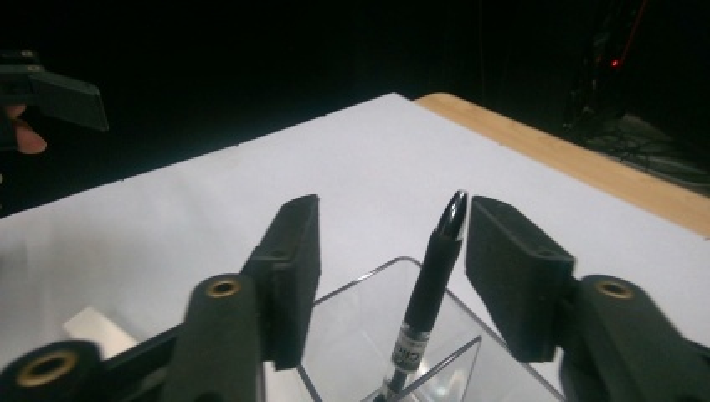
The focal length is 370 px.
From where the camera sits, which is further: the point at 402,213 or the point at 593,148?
the point at 593,148

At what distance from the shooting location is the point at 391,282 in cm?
15.2

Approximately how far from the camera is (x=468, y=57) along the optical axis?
137.8 centimetres

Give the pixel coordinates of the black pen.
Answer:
[427, 297]

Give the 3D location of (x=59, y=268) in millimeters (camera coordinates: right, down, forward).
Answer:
(-240, 55, 293)

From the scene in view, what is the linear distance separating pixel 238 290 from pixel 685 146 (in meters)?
2.037

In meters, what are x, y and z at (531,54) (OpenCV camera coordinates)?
(0.671, -0.556, 1.374)

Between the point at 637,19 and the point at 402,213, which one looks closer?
the point at 402,213

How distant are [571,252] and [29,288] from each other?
0.424 metres

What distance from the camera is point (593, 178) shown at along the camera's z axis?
39.3 cm

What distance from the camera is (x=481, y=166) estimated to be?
0.391m

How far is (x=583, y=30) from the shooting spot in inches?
51.73

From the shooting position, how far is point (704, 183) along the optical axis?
1.467 m

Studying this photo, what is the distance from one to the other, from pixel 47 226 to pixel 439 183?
373 millimetres

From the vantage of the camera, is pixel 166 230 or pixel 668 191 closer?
pixel 166 230

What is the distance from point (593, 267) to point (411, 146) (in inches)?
8.85

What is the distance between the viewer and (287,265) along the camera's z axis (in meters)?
0.063

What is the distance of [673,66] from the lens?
147.6 centimetres
